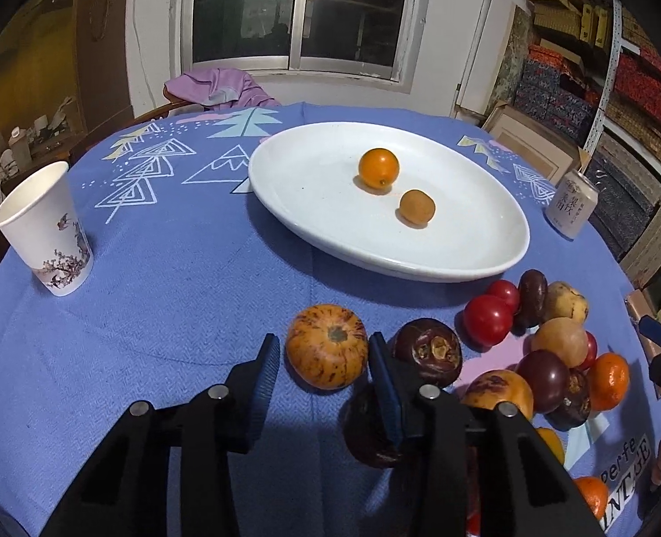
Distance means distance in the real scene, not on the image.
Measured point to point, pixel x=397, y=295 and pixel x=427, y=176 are 0.182 m apart.
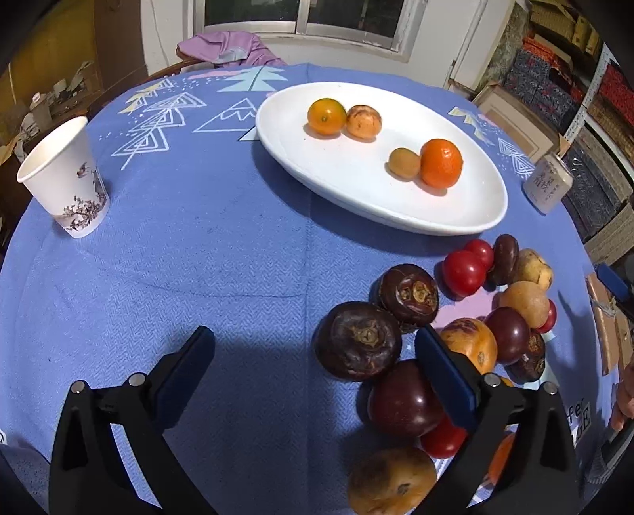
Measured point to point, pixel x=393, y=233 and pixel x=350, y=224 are 0.033 m apart.
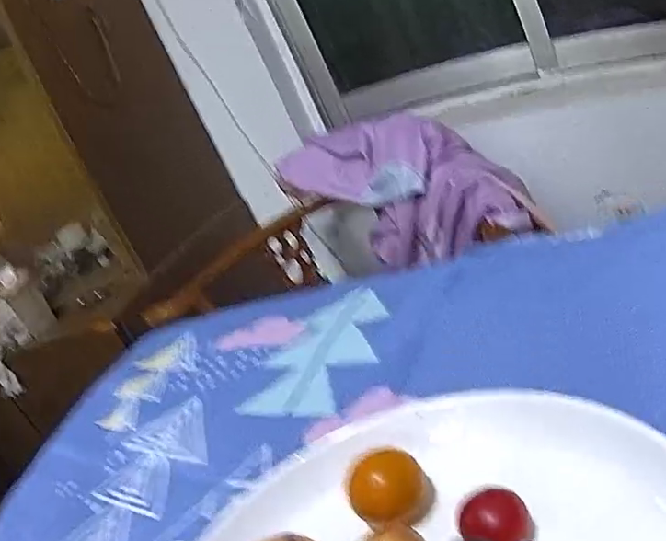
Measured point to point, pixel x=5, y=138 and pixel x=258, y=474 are 1.144 m apart.
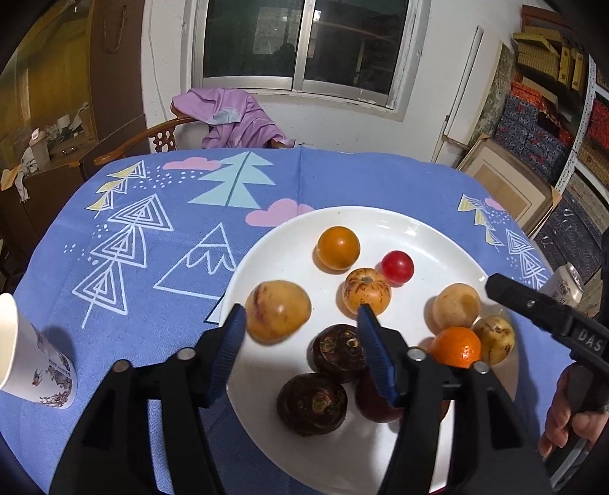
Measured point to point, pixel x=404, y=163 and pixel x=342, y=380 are 0.429 m apart.
